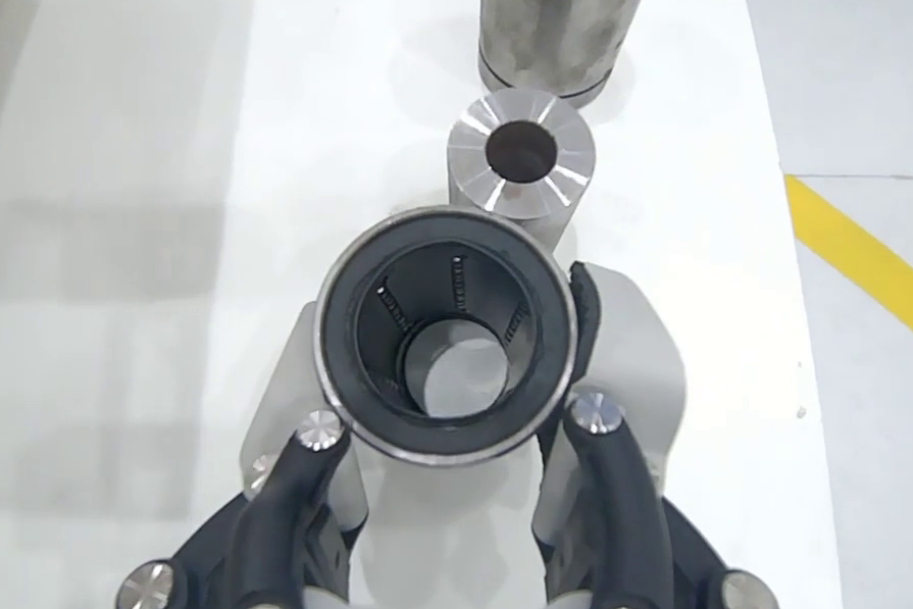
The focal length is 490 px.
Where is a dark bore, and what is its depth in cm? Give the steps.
Pixel: (519, 150)
Edge pixels: (486, 151), (556, 151)
Size in the image = 556 - 486 = 70 px
Physical size ≈ 1.8 cm
Depth = focal length * physical size / size in the image = 490 * 1.8 / 70 = 12.6 cm
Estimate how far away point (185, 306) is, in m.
0.17
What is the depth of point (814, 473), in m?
0.15
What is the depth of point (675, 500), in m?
0.15
